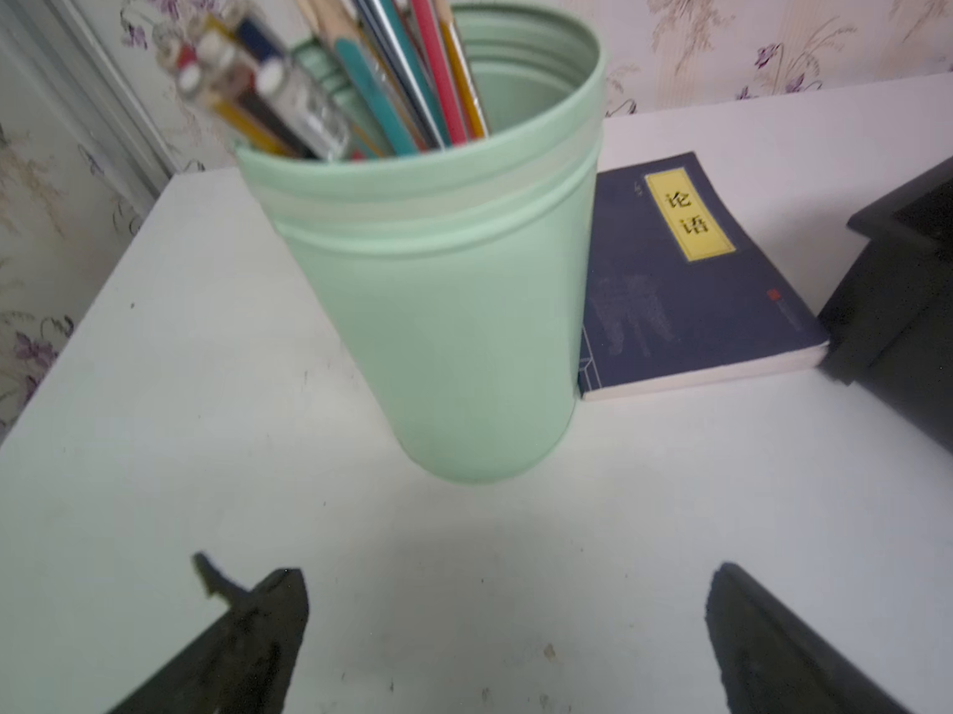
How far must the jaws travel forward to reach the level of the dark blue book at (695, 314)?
163 mm
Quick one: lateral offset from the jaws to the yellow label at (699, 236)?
Right by 129 mm
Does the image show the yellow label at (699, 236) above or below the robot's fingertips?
Above
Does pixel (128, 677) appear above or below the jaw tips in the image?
Below
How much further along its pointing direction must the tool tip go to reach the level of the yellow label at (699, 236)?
220 mm
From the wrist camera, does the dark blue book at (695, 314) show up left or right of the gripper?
Right
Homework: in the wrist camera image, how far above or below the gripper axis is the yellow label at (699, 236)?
Up by 23 mm
